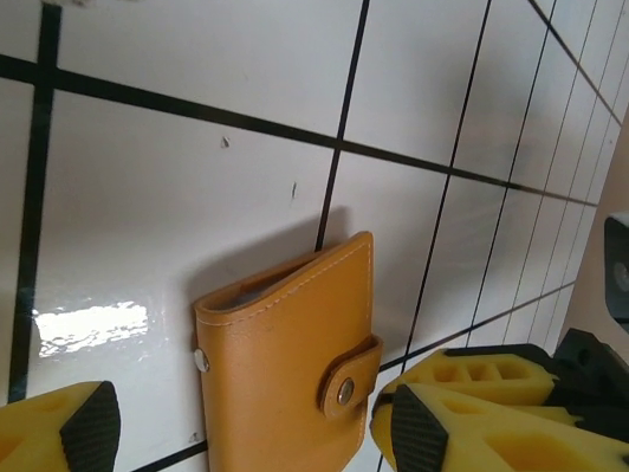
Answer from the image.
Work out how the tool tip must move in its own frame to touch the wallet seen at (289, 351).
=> 1.1cm right / 2.3cm down / 4.2cm forward
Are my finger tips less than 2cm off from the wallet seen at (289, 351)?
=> no
